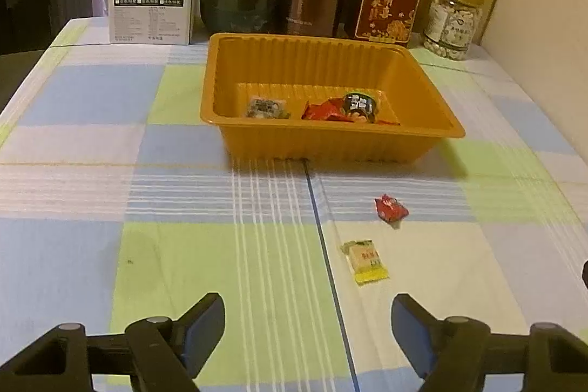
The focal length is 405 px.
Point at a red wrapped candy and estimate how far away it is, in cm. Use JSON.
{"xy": [390, 207], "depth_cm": 38.2}
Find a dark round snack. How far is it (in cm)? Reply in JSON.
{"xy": [357, 103], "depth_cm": 49.0}
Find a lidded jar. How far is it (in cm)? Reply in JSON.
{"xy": [456, 21], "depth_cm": 64.9}
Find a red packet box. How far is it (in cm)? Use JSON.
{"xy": [390, 2], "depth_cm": 61.6}
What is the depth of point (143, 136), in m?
0.414
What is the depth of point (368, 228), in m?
0.374
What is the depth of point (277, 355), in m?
0.274
